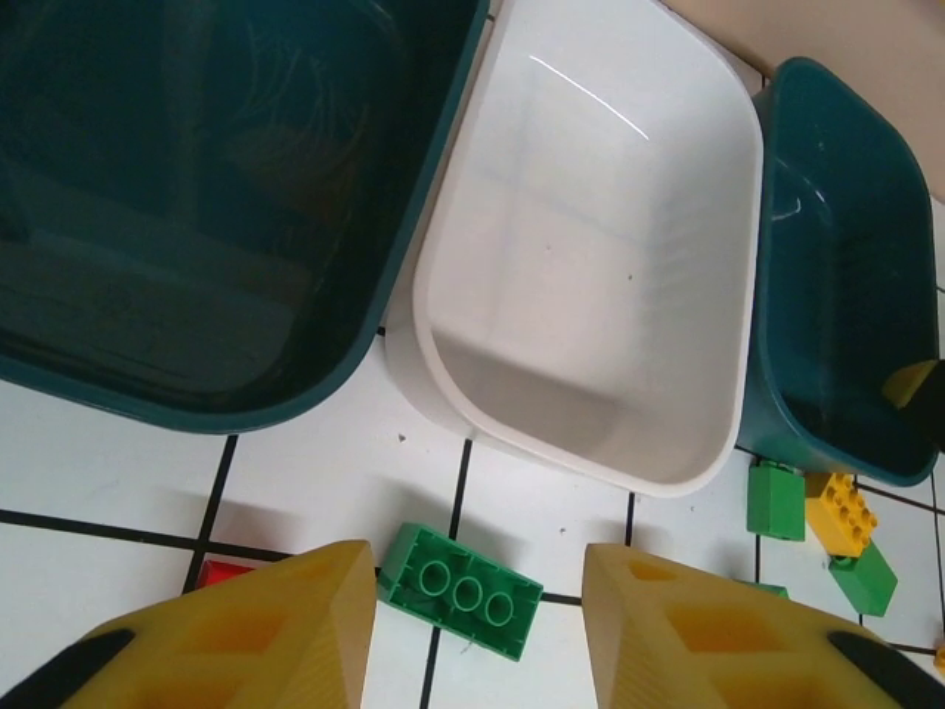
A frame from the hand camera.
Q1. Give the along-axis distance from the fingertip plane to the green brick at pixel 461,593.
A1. 3.9 inches ahead.

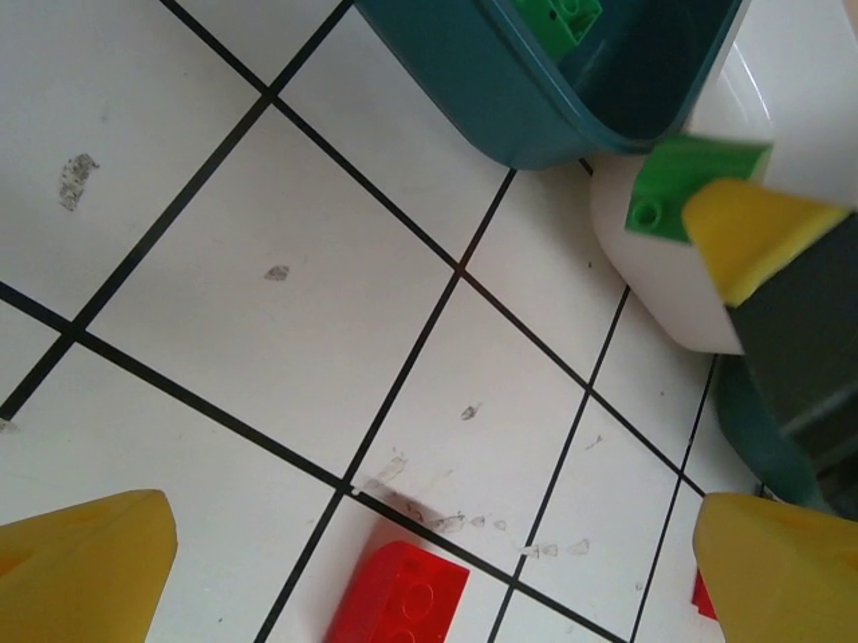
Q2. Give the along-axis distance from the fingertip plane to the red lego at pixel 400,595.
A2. 2.1 inches ahead.

